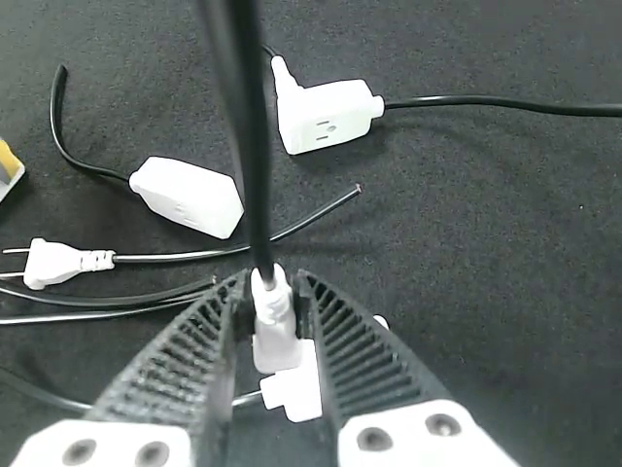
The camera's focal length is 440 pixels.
What is the distance between the camera and the spot at pixel (40, 122)?
[a] 0.264 metres
[b] 0.043 metres
[c] 0.144 metres
[d] 0.078 metres
[a]

I'm checking: the white plug seen at (275, 336) further than 0.24 metres from the camera?
[a] Yes
[b] No
[b]

Of the two, the spot at pixel (269, 50) and the spot at pixel (33, 341), which one is farther back?
[a] the spot at pixel (33, 341)
[b] the spot at pixel (269, 50)
[b]

is the spot at pixel (48, 322) further away than 0.1 metres from cam
[a] No
[b] Yes
[b]

How far apart are the white plug seen at (275, 336) and the spot at pixel (269, 50) in real space, point to point?
[a] 0.212 metres
[b] 0.132 metres
[a]

